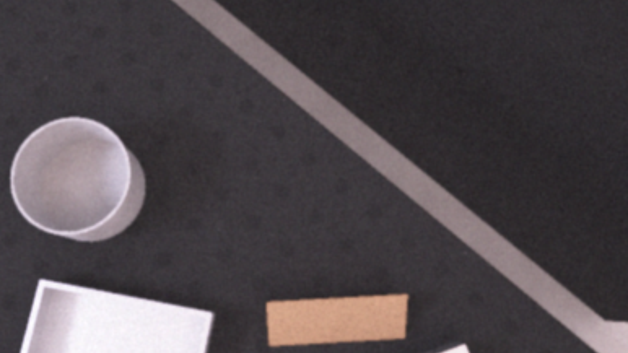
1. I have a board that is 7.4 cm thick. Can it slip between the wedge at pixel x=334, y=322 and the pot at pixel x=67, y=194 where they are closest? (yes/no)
Yes.
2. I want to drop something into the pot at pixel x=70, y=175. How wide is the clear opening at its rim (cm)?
10.6 cm.
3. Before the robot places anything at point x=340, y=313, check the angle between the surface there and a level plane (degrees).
39°.
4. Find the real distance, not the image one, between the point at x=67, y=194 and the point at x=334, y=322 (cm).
30.2 cm.
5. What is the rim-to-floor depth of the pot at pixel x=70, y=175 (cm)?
7.3 cm.
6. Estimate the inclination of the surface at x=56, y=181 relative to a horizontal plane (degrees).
0°.
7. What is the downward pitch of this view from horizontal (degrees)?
79°.
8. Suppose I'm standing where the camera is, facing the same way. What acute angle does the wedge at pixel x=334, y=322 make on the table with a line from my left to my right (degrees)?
4°.
